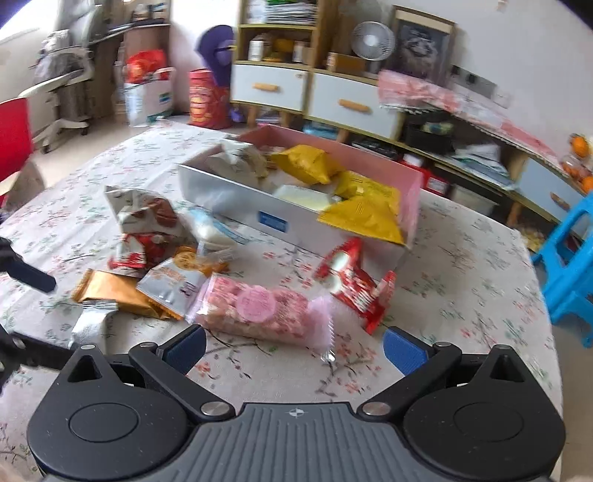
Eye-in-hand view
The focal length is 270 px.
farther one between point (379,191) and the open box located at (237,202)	Point (379,191).
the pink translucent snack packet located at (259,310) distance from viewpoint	0.181 meters.
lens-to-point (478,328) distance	0.222 meters.
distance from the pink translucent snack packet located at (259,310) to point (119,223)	0.152 meters.
